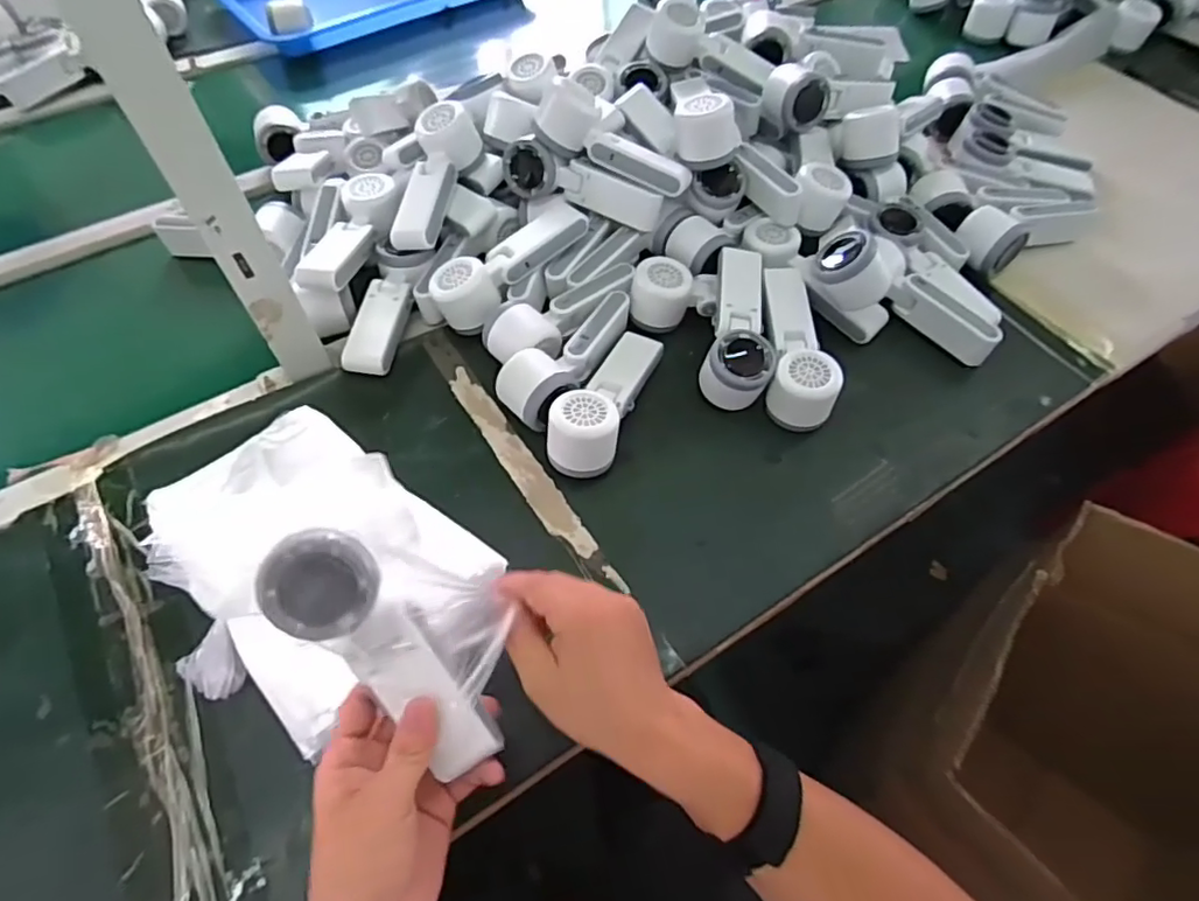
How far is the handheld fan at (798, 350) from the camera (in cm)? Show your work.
Opposite edges: (795, 267), (797, 432)
Real span ~ 15.4 cm
Span in the image = sqrt((797 - 795)**2 + (432 - 267)**2) = 165 px
Focal length ~ 650 px
Distance from the camera = focal length * real span / span in the image = 650 * 15.4 / 165 = 60.7 cm
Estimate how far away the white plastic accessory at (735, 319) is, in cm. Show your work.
Opposite edges: (757, 252), (729, 411)
Real span ~ 15.4 cm
Span in the image = sqrt((757 - 729)**2 + (411 - 252)**2) = 161 px
Distance from the camera = focal length * real span / span in the image = 650 * 15.4 / 161 = 62.2 cm
